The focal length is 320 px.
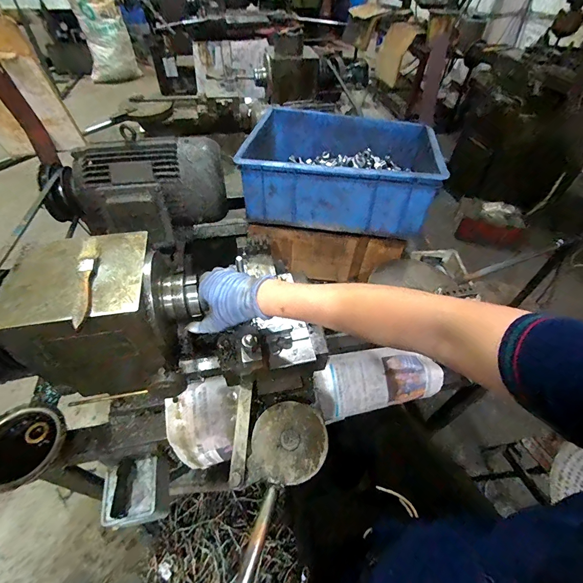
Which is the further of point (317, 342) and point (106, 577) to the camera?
point (106, 577)

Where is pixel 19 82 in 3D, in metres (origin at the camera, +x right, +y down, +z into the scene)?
(-0.592, -0.455, 0.695)

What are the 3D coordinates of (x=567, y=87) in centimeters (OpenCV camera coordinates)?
(135.8, -100.1, 156.7)

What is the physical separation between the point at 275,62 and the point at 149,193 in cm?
79.5

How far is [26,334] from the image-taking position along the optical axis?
0.391 m

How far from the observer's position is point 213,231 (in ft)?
3.160

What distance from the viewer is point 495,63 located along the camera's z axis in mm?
1905

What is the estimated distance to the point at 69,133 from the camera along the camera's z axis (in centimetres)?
81.2

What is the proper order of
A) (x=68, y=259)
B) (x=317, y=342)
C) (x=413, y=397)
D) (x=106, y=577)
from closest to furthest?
(x=68, y=259) → (x=317, y=342) → (x=413, y=397) → (x=106, y=577)

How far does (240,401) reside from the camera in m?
0.452

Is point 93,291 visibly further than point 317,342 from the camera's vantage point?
No

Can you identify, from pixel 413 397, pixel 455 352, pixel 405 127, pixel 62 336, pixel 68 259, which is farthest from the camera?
pixel 405 127

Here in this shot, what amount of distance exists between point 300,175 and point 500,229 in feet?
6.829

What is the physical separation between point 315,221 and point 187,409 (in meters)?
0.455

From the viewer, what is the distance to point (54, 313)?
39.2 cm

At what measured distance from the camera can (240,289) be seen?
0.422 m

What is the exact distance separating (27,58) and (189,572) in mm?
1363

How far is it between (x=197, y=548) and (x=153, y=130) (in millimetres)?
1432

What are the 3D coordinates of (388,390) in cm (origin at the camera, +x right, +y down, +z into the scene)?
(19.5, 19.9, 63.7)

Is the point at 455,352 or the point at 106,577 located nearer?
the point at 455,352

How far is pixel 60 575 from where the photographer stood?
0.985 m

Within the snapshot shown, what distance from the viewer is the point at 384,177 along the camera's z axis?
58.7cm

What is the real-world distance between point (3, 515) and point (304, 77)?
6.120 feet
